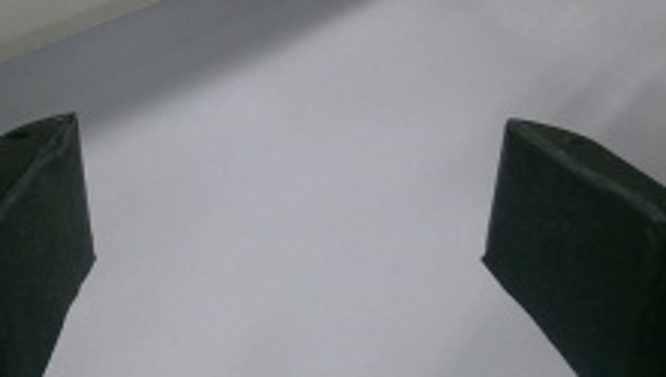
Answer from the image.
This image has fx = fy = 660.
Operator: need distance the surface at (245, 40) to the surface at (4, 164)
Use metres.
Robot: I get 0.225m.
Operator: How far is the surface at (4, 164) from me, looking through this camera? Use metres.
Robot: Its depth is about 0.085m.
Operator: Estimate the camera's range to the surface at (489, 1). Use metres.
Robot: Its depth is about 0.392m.
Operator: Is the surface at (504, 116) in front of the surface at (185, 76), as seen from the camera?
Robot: No.
